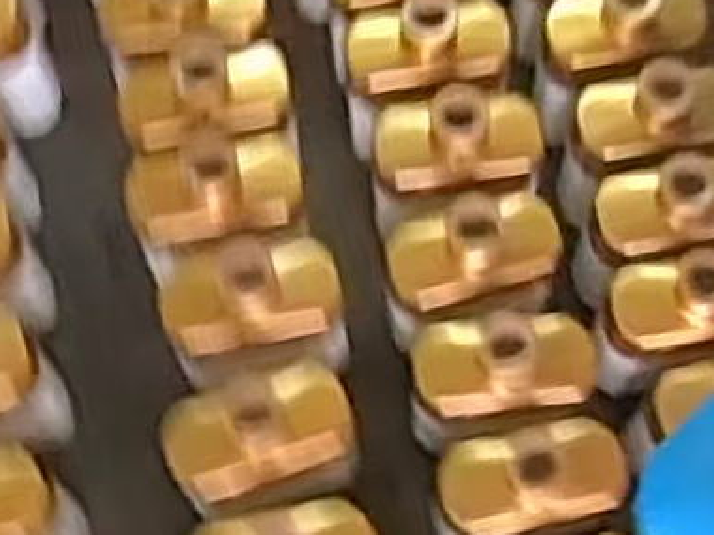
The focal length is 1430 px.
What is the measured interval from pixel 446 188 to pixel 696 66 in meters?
0.20

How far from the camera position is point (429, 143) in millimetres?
950

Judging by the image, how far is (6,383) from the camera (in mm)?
916

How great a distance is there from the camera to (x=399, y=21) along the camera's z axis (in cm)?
99.9

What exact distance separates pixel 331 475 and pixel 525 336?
15.5cm

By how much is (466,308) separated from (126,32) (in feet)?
1.00

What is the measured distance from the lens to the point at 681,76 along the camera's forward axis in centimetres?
95.2

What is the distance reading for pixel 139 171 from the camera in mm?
964

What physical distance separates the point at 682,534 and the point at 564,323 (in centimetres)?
49.6

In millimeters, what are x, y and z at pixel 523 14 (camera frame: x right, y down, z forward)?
(123, -188, 1054)

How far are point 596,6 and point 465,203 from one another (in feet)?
0.62

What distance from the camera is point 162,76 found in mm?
974

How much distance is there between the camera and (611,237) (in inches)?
36.95

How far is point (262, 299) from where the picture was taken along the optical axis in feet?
2.93

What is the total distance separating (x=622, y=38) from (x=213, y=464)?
0.40 metres

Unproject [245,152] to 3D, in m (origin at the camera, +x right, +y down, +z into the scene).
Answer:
(-0.074, -0.076, 0.963)

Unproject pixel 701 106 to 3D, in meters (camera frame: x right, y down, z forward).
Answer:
(0.234, -0.110, 0.962)

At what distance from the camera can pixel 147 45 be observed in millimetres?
982

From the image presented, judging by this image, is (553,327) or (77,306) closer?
(553,327)

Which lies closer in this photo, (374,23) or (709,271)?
(709,271)
